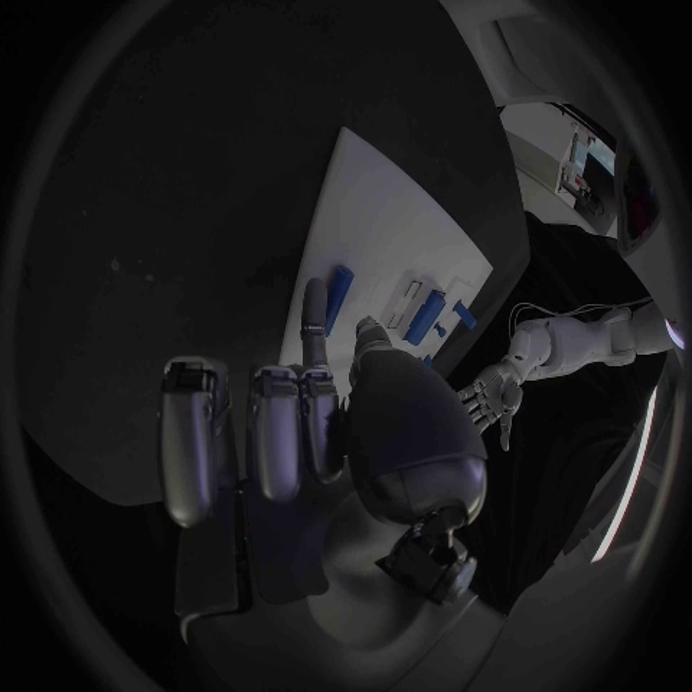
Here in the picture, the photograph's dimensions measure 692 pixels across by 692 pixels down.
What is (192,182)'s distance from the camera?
0.070 meters

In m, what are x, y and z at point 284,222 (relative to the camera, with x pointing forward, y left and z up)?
(0.113, 0.037, 0.064)

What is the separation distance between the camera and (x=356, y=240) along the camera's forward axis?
0.145m

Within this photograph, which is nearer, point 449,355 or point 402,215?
point 402,215

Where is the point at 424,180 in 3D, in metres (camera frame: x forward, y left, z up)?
(0.138, -0.074, 0.116)

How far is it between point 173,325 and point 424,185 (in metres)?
0.223

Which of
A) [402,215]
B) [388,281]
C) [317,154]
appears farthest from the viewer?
[388,281]

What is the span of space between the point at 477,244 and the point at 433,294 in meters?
0.132

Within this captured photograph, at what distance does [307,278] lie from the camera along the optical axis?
0.145m

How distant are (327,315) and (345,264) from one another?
0.120ft

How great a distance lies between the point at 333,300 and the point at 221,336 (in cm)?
9.5

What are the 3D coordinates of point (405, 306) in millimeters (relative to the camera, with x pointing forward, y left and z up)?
(219, -76, 37)

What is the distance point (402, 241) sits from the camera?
0.168 m

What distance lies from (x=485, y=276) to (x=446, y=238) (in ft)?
0.709

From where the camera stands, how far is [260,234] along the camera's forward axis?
110 mm

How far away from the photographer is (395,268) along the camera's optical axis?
0.185 metres

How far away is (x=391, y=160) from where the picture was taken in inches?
4.55

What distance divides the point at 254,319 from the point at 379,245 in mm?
117

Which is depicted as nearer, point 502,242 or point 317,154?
point 317,154

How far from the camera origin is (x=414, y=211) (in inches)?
6.01

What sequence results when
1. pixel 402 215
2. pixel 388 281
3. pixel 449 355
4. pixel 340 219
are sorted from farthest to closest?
pixel 449 355 > pixel 388 281 > pixel 402 215 > pixel 340 219

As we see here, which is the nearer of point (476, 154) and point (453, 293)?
point (476, 154)

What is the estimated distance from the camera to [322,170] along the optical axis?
103 millimetres
